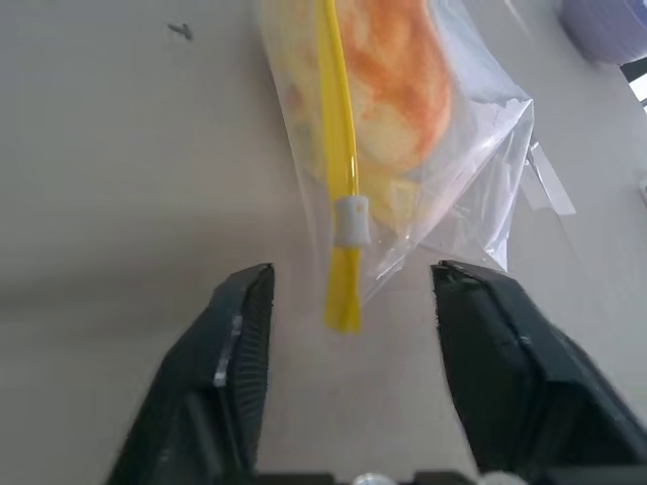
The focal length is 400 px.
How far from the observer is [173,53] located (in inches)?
5.01

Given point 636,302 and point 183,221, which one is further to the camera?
point 636,302

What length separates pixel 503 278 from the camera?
3.09 inches

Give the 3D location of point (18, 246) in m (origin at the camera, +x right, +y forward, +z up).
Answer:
(-0.064, 0.085, -0.001)

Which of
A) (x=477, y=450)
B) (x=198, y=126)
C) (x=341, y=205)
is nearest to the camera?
(x=477, y=450)

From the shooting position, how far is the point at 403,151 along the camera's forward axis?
0.130 meters

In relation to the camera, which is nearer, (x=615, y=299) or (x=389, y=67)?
(x=389, y=67)

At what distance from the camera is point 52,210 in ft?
0.298

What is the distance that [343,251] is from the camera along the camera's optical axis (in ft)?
0.313

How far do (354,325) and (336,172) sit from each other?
3.9 cm

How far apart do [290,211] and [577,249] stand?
0.198 m

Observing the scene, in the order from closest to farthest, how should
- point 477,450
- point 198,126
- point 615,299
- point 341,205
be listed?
point 477,450
point 341,205
point 198,126
point 615,299

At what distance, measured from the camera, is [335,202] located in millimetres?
97

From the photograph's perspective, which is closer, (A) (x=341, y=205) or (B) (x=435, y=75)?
(A) (x=341, y=205)

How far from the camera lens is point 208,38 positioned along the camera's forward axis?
13.7 cm

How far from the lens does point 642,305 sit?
0.255 metres

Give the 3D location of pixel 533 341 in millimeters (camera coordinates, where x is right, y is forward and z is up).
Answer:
(35, 64, -16)

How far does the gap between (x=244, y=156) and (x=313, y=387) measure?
0.237ft

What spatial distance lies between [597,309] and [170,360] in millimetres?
237

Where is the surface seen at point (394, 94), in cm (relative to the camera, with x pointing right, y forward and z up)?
(2.5, 12.8, 4.8)

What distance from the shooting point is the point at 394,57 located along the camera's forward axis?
0.128m

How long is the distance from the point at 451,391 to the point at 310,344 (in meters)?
0.038

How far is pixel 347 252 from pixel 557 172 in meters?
0.236
